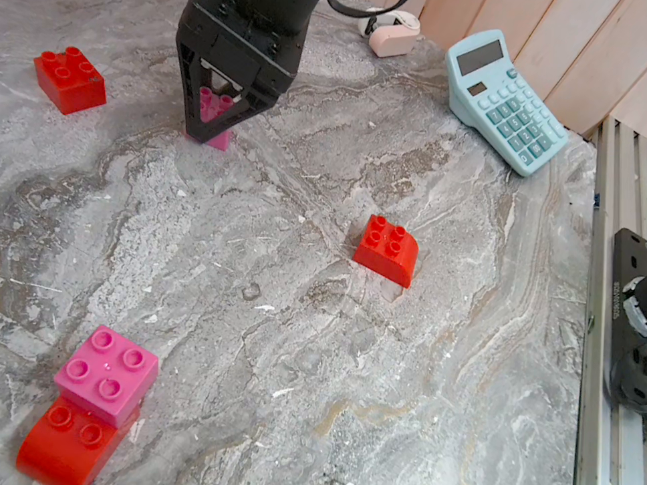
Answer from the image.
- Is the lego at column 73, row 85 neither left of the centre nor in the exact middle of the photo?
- No.
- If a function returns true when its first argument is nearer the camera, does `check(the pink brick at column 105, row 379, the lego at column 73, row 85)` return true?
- Yes.
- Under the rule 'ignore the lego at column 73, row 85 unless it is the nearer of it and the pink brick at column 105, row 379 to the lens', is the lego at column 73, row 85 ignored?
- Yes.
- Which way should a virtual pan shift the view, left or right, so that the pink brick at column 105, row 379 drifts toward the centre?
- Left.
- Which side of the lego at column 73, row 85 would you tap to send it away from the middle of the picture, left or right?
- Right.
